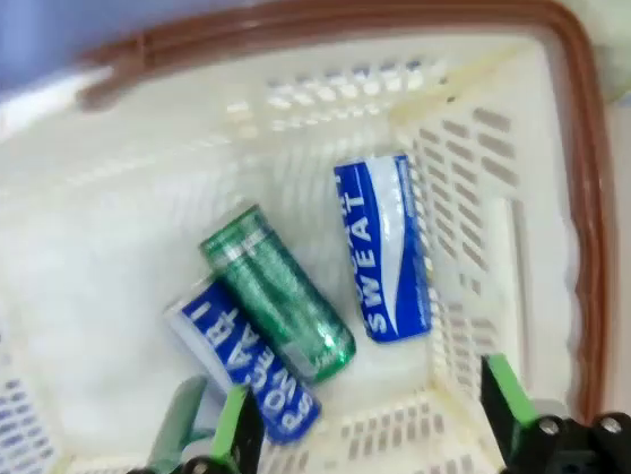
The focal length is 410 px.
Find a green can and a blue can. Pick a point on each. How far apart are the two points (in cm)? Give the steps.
Green can: pixel (283, 298), depth ≈ 26.8 cm
Blue can: pixel (382, 248), depth ≈ 26.8 cm
Difference in the image plane ≈ 7.3 cm
Depth difference = 26.8 − 26.8 = 0.0 cm
Distance = √(difference in the image plane² + depth difference²) = √(7.3² + 0.0²) = 7.3 cm
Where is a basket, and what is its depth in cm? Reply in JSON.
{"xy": [588, 191], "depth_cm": 12.2}
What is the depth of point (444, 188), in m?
0.240
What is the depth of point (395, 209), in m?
0.264
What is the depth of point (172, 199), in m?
0.282
